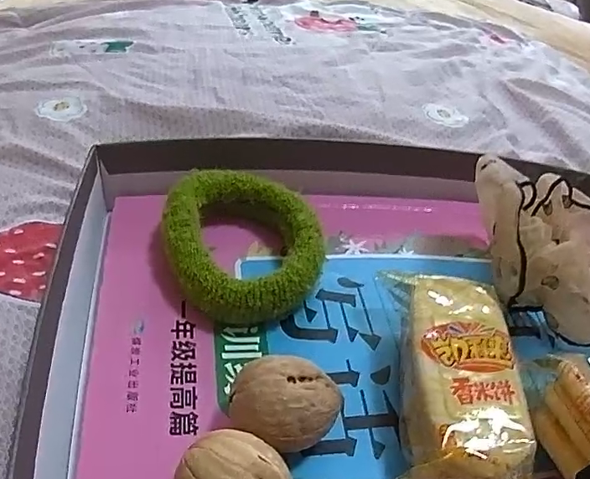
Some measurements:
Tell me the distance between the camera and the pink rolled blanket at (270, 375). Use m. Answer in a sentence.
This image doesn't seem to have a pink rolled blanket in it.
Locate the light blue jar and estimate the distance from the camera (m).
I'd need a view that shows the light blue jar, and this one doesn't.
At which pixel can you see the shallow grey cardboard tray, and how far away, in m?
(43, 365), 0.147 m
Distance of the surface at (235, 56) from camera < 0.2 m?
Nope.
